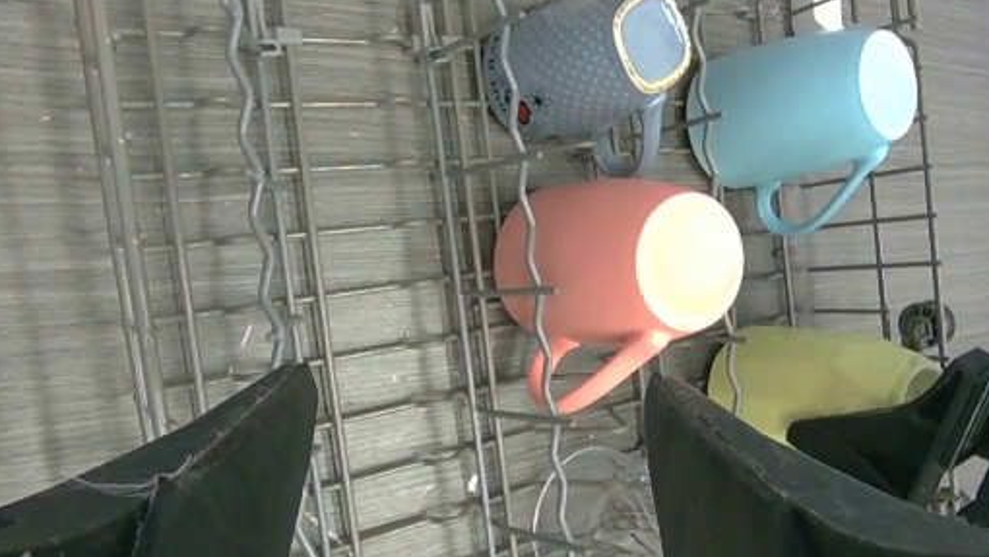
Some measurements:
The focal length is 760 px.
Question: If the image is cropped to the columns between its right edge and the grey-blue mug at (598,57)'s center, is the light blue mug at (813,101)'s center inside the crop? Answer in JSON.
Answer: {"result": "yes"}

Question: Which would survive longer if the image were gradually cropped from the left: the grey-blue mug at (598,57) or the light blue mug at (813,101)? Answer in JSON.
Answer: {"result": "the light blue mug"}

